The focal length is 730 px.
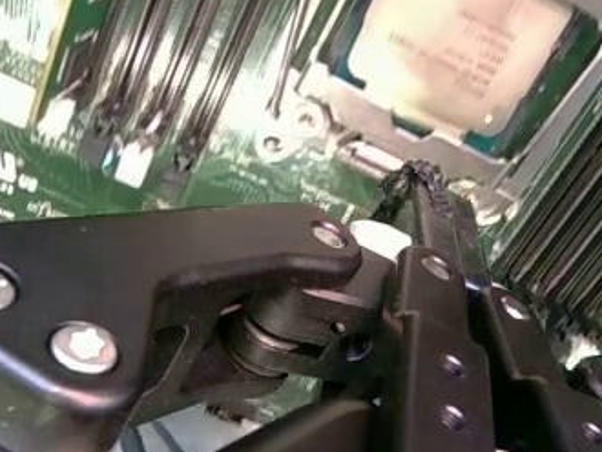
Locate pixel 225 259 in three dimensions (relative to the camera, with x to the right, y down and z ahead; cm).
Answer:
(-1.0, 0.5, 9.9)

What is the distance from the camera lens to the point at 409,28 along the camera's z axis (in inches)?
6.69

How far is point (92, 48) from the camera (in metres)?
0.18

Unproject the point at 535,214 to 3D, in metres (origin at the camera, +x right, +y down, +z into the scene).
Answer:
(0.065, -0.003, 0.196)

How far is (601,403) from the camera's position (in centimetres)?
10.3

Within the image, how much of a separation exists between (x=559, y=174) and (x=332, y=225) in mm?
95

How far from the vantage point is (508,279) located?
20.5 centimetres

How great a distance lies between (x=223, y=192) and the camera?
205mm

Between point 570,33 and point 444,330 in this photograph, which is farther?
point 570,33

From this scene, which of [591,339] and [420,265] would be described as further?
[591,339]

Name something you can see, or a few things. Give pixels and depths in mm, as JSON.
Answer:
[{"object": "cpu", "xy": [469, 31], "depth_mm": 169}]

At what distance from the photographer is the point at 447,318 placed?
0.357 ft

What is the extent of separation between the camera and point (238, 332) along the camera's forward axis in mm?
114

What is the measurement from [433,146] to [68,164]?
0.10 metres

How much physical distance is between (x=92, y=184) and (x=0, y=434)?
0.14 m

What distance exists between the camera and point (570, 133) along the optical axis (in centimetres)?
18.5

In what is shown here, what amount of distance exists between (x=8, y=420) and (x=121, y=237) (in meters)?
0.03

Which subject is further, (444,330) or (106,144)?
(106,144)
